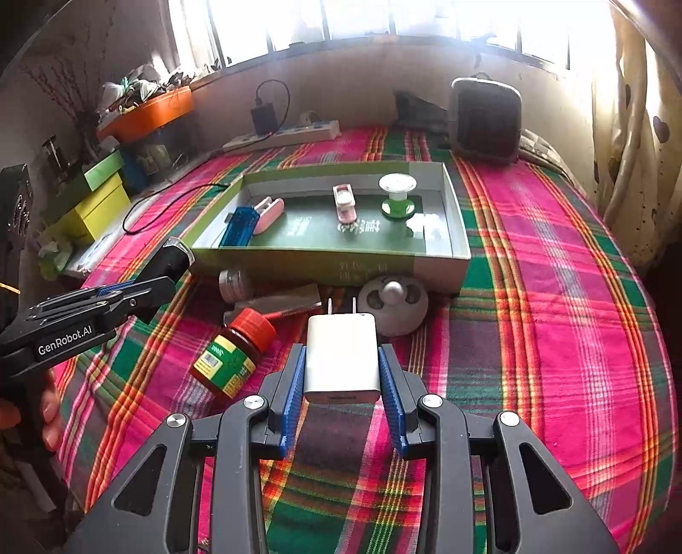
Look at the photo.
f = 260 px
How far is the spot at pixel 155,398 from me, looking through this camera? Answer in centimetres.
14.8 centimeters.
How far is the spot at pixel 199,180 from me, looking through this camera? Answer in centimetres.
43.0 centimeters.
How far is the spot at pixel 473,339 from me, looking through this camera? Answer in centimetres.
15.3 centimeters.
